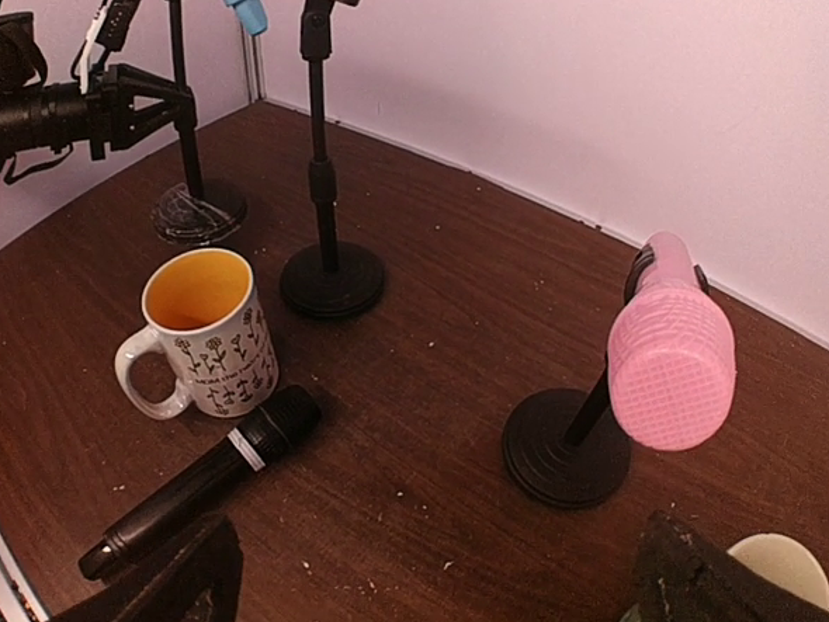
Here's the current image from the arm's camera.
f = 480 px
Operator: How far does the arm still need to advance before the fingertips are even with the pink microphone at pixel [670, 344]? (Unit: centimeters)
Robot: Approx. 4.0 centimeters.
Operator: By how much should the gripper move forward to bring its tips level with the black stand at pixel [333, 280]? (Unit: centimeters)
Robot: That'd be 37.9 centimeters.
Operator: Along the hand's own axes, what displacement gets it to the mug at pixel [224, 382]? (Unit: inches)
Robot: The hand-frame displacement from the fingertips to the mug at pixel [224, 382] is 6.2 inches to the left, 4.3 inches down and 8.5 inches forward.
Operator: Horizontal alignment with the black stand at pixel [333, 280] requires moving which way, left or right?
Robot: left
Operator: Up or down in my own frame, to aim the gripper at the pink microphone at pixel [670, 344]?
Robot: It's up in the gripper's frame.
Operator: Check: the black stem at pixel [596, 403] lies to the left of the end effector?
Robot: nope
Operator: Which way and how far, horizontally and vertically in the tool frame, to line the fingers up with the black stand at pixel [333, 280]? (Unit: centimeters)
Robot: The gripper should go 10.1 centimeters to the left and 9.4 centimeters down.
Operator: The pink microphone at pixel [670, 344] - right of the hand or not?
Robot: yep
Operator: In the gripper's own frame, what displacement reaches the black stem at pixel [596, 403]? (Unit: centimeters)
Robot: The TCP reaches the black stem at pixel [596, 403] after a tool-frame translation of 11.3 centimeters to the right, 11.0 centimeters down and 19.3 centimeters forward.
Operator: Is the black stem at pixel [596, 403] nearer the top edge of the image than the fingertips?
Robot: Yep.
